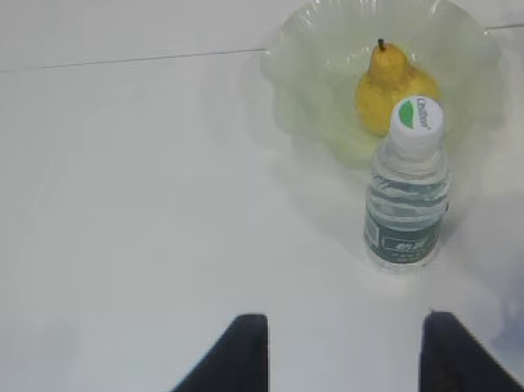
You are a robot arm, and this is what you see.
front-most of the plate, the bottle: the bottle
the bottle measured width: 0.053 m
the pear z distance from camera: 0.538 m
